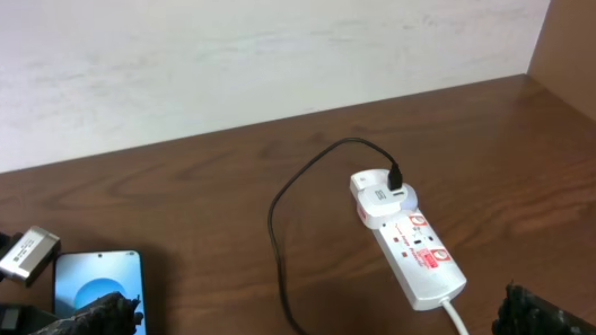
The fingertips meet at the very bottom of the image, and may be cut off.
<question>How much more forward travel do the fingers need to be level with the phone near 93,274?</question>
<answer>20.6 centimeters</answer>
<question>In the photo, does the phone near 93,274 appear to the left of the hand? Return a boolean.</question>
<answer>true</answer>
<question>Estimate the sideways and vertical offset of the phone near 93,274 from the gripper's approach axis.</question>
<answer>left 20.2 centimeters, down 13.9 centimeters</answer>
